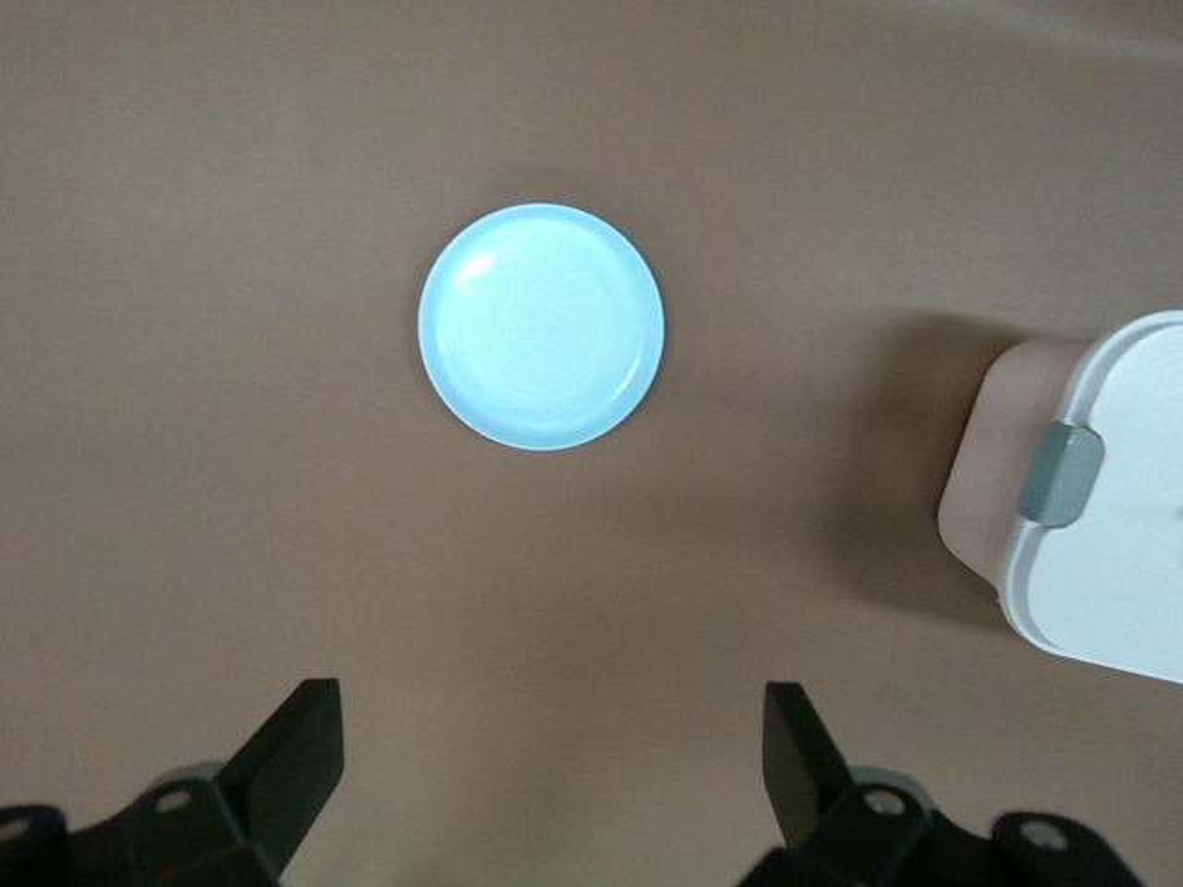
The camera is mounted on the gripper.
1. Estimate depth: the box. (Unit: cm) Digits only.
46.4
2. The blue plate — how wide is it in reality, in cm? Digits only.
18.8
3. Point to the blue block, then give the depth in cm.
No blue block visible
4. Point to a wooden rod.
Not in this picture
